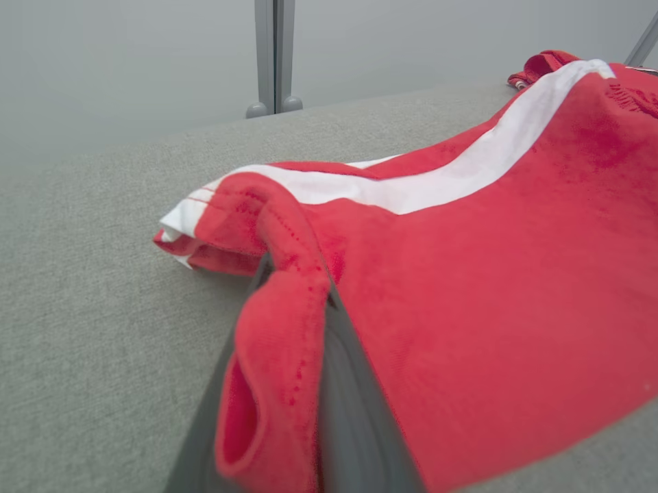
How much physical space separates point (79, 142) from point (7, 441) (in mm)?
529

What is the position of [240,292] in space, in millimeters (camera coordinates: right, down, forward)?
(-44, 23, 168)

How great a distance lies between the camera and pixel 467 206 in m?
0.209

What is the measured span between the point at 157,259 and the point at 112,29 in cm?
43.8

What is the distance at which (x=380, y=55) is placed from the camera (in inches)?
24.87

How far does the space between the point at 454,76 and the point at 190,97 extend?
1.849ft

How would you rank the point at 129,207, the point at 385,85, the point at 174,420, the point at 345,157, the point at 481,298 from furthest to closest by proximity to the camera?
the point at 385,85 → the point at 345,157 → the point at 129,207 → the point at 481,298 → the point at 174,420

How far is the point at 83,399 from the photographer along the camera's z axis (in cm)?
13.0

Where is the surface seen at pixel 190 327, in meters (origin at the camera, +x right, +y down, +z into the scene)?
(-0.065, 0.038, 0.154)

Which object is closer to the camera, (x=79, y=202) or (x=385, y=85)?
(x=79, y=202)

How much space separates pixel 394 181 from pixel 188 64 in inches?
17.78

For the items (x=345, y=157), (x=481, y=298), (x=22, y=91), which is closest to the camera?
(x=481, y=298)

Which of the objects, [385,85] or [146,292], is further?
[385,85]

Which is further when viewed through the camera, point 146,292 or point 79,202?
point 79,202

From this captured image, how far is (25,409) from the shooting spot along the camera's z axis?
0.125 meters

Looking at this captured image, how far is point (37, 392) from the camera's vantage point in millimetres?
130

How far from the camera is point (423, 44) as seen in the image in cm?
65.7

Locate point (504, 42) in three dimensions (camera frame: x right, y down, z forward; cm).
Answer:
(38.2, -44.6, 73.8)

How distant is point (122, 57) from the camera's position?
17.62 inches

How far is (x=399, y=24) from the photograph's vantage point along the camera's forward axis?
23.79 inches

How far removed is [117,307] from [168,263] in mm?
33

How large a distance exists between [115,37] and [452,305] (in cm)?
54.5

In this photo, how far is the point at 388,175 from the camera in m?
0.217
